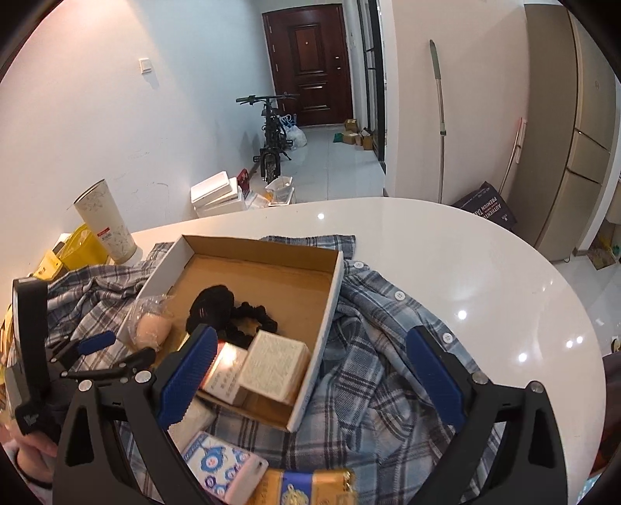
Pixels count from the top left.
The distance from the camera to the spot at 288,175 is 2.3 metres.
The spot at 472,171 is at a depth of 1.2 metres.
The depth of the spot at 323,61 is 2.7 metres.
